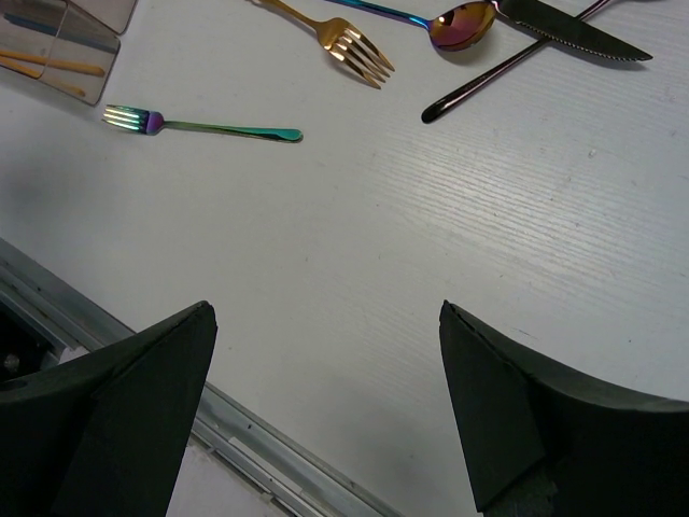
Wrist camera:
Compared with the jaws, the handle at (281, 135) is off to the left.
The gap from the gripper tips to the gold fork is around 26.5 centimetres.
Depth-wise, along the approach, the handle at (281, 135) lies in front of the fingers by 23.1 centimetres.
